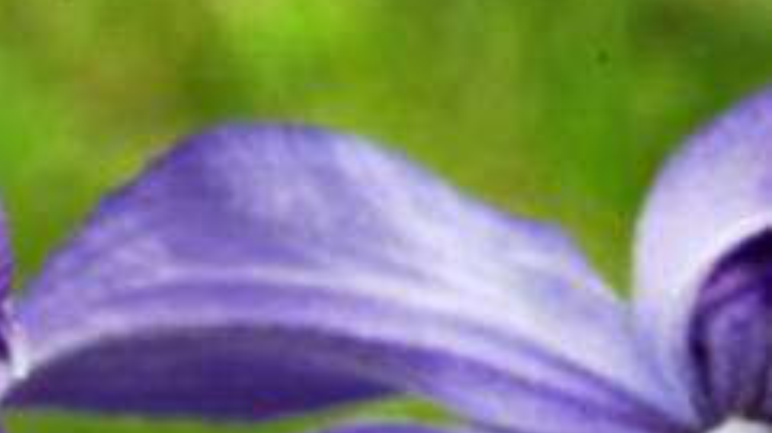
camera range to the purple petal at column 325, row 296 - 0.278 metres
